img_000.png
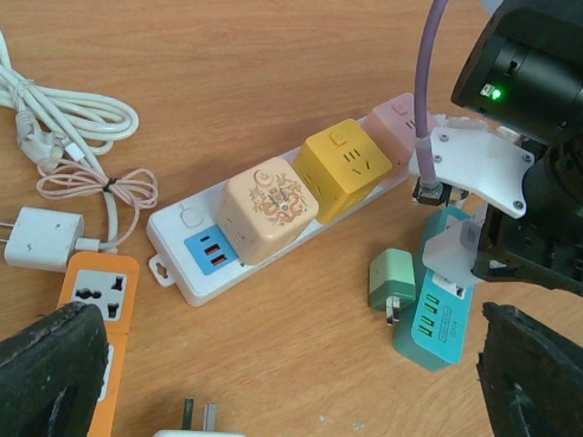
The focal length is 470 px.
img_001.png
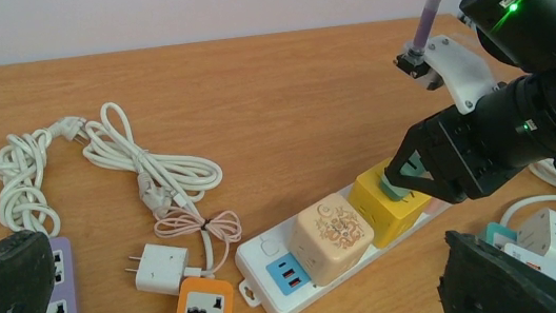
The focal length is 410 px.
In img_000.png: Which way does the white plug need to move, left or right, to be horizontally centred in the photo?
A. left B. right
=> B
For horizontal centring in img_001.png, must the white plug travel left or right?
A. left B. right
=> A
